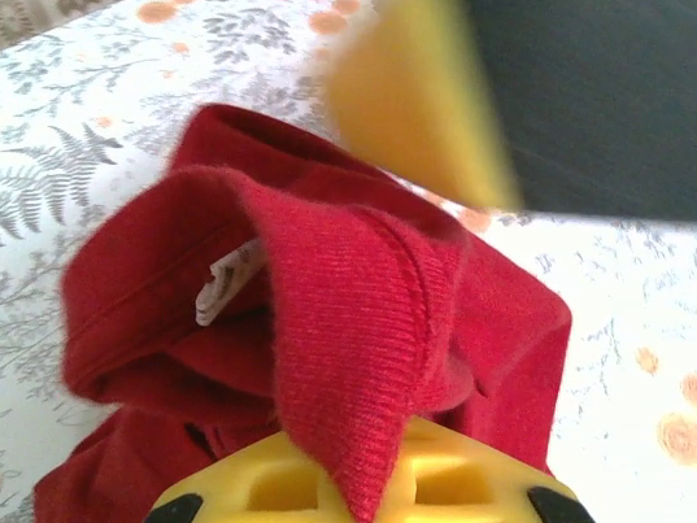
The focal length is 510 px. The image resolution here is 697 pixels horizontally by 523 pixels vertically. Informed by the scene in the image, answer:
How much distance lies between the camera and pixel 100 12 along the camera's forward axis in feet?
1.719

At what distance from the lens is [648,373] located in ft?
1.174

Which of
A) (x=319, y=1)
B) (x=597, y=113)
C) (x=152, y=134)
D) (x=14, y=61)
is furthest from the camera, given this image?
(x=319, y=1)

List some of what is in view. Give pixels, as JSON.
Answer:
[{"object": "red t-shirt", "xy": [338, 326]}]

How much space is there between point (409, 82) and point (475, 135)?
11 millimetres

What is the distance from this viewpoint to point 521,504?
61 mm

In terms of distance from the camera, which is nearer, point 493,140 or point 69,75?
point 493,140

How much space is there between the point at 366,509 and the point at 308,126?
42.7cm

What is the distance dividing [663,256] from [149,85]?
480mm

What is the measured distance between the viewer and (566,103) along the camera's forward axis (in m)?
0.060

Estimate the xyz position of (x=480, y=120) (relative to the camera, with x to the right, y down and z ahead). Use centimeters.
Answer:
(1.7, -1.8, 6.4)

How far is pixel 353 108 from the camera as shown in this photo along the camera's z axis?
0.079m

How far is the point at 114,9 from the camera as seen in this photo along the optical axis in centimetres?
52.8

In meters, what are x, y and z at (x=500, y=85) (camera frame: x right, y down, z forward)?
(0.019, -0.022, 0.061)

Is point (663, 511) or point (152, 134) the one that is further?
point (152, 134)

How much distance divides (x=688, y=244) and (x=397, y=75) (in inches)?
17.72

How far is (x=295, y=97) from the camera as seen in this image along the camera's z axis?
47.7 centimetres

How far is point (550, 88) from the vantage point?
0.194 feet
